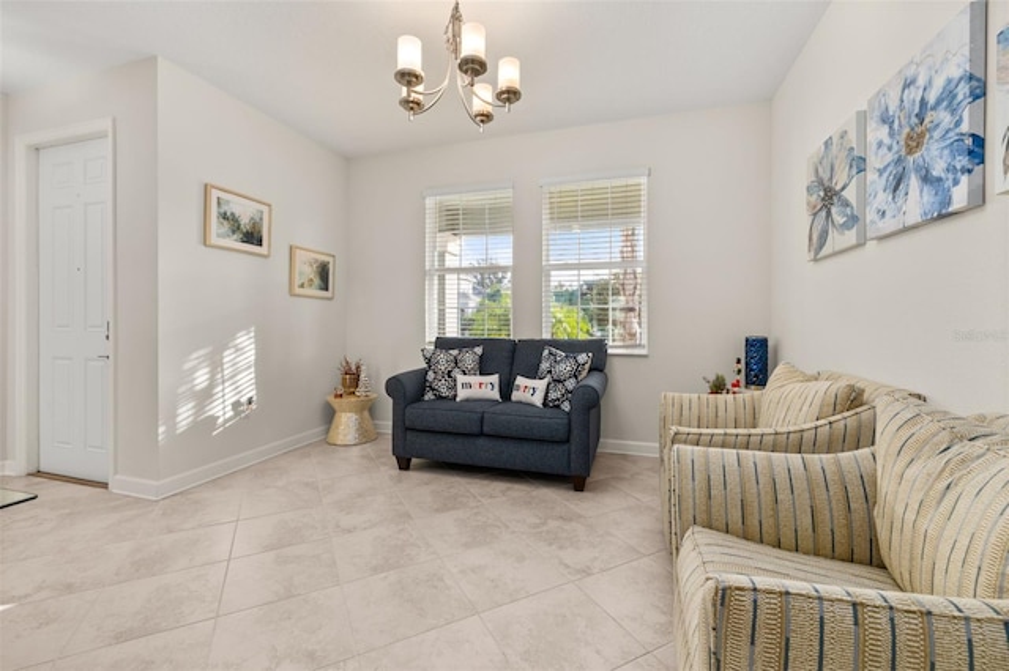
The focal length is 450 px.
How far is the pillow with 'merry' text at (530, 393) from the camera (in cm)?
327.7
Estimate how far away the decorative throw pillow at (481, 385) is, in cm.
346.3
